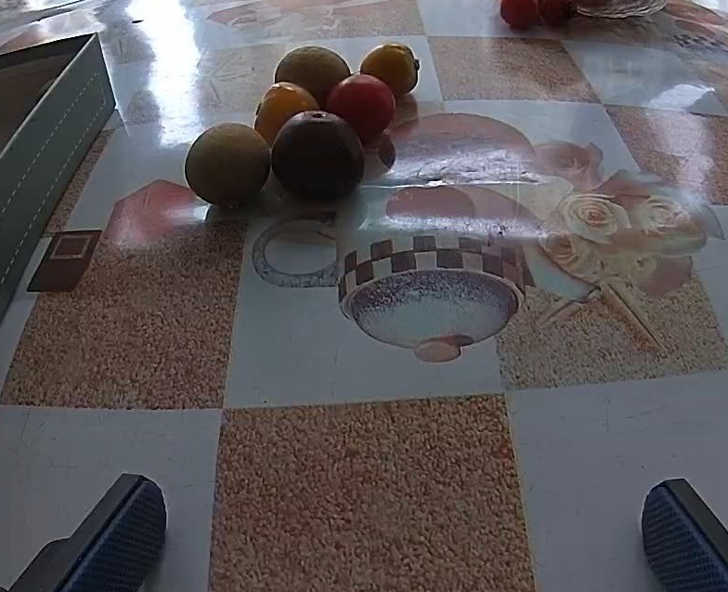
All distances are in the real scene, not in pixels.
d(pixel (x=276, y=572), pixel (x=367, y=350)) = 5.8 cm
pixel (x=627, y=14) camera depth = 27.1 cm
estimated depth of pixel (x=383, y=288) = 15.2 cm
